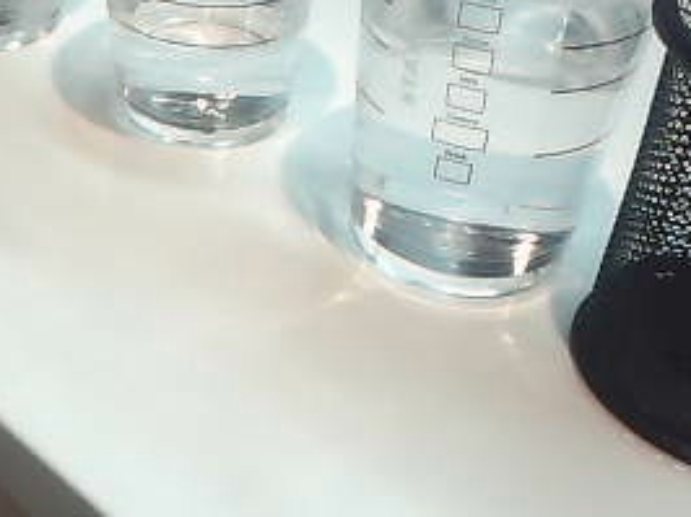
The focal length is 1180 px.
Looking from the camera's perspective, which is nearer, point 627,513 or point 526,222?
point 627,513

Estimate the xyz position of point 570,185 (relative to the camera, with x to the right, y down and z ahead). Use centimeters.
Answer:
(5.9, -1.9, 32.2)

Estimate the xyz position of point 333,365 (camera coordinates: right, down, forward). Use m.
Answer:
(-0.003, 0.028, 0.312)

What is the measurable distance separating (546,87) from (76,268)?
13.8 centimetres

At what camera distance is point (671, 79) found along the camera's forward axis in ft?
0.890

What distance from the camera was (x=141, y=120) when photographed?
38.7 cm

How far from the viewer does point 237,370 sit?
0.306 metres

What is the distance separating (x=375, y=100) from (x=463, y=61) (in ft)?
0.118

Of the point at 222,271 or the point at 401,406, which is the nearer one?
the point at 401,406

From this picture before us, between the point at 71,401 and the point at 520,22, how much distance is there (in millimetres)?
142

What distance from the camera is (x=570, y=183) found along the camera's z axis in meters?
0.322

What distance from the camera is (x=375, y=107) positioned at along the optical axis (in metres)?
0.321

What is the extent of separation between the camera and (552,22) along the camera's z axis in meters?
0.283

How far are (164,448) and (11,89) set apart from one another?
6.97 inches

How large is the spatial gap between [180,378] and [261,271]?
50mm

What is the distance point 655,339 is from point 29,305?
162 mm

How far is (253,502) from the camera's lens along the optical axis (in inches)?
10.71

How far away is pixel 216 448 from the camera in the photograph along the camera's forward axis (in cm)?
28.4

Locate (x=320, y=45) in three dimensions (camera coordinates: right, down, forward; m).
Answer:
(-0.009, -0.081, 0.450)

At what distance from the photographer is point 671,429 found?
0.977ft
